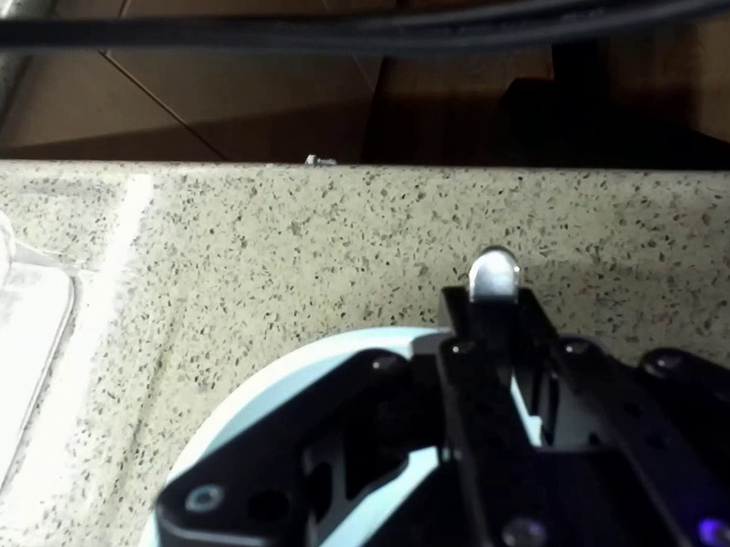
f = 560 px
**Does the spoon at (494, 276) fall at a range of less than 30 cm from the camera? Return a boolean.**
true

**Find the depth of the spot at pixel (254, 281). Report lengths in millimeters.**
about 319 mm

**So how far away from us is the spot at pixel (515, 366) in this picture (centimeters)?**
about 15.5 cm

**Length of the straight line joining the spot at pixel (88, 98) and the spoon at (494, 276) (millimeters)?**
about 586 mm

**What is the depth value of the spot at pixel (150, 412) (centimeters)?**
about 31.4 cm

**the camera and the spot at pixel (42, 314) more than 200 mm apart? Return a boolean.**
true

